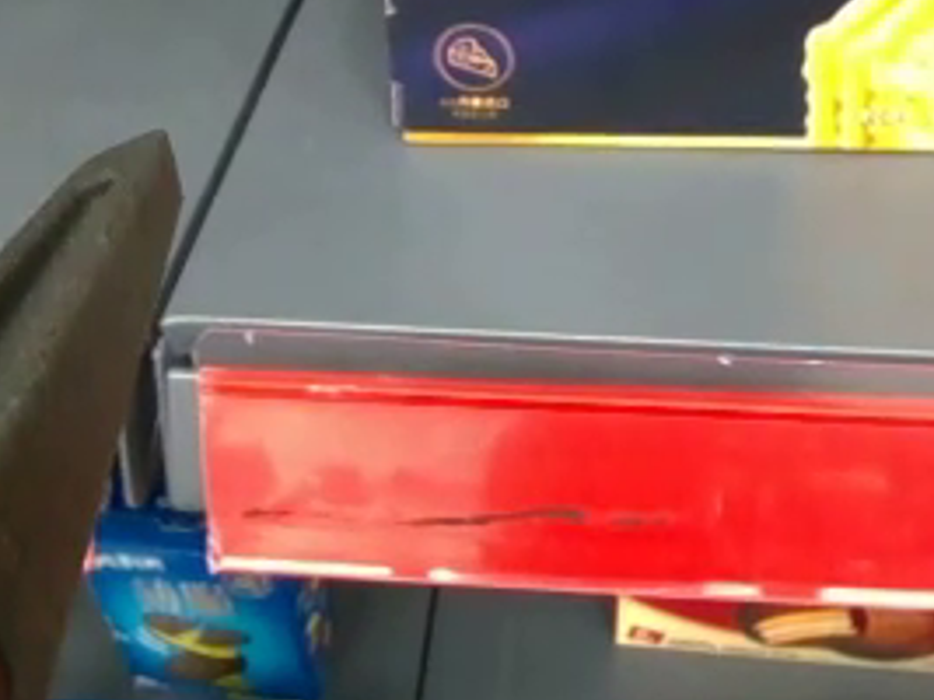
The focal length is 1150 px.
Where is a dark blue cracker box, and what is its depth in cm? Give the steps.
Pixel: (218, 631)
Endpoints: (100, 599), (323, 614)
Apparent size = √((323 − 100)² + (614 − 599)²) = 224 px
Actual size ≈ 10.5 cm
Depth = focal length × actual size / apparent size = 1150 × 10.5 / 224 = 53.9 cm
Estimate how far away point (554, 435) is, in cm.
21.4
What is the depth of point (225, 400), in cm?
21.7
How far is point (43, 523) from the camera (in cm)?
8.8
